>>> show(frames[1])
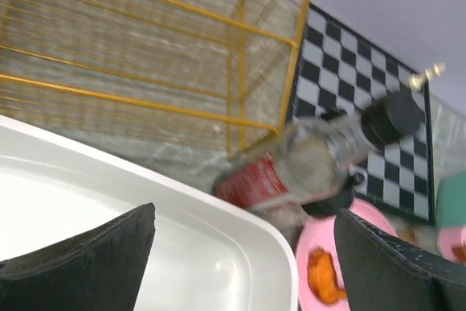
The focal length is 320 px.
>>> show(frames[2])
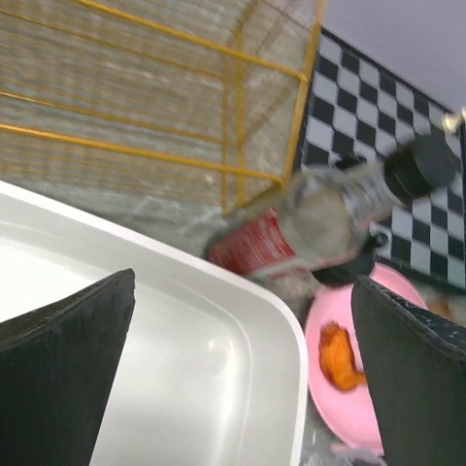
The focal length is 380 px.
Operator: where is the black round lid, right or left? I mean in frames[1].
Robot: right
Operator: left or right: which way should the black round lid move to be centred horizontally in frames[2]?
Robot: left
